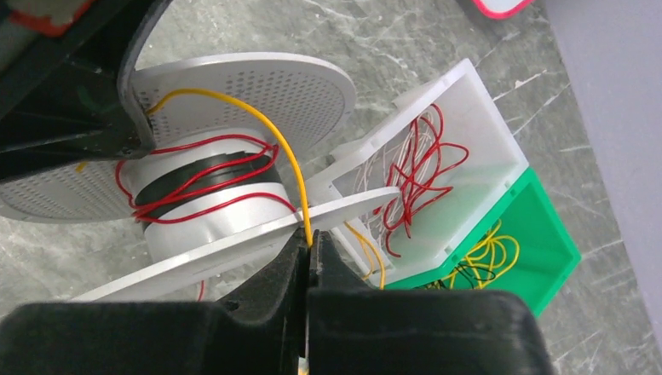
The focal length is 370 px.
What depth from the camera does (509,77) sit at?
452 millimetres

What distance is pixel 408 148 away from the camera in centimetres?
37.3

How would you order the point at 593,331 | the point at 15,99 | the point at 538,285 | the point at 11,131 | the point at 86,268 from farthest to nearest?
the point at 593,331
the point at 538,285
the point at 86,268
the point at 11,131
the point at 15,99

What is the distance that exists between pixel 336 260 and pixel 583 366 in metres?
0.56

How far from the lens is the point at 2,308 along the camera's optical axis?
0.26m

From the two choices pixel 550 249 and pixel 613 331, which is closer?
pixel 550 249

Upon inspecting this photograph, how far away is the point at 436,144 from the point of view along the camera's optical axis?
1.221 ft

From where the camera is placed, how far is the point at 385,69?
15.11 inches

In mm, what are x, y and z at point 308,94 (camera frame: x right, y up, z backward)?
(-11, 46, -184)

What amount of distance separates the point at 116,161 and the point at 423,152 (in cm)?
28.9

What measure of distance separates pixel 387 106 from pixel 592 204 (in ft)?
1.14

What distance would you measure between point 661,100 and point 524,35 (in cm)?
17.1

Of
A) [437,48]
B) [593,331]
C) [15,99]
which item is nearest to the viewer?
[15,99]

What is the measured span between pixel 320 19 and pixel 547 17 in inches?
12.71

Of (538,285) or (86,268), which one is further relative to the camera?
(538,285)

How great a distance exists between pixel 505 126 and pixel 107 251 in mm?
356

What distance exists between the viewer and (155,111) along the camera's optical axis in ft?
0.48

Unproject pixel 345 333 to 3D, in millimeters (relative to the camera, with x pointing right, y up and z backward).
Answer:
(1, -13, -33)

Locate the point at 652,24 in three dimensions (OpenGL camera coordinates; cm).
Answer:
(35.1, 17.8, -40.5)

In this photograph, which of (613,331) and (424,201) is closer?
(424,201)

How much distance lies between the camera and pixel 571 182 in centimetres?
49.4

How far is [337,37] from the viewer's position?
363mm

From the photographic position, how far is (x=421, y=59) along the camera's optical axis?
0.40 meters
